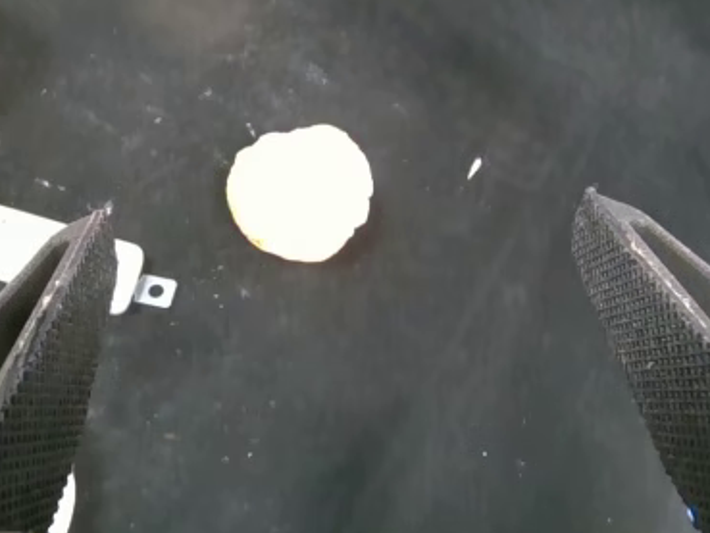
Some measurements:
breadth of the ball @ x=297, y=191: 7.9 cm.
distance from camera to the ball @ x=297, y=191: 33.3 cm.
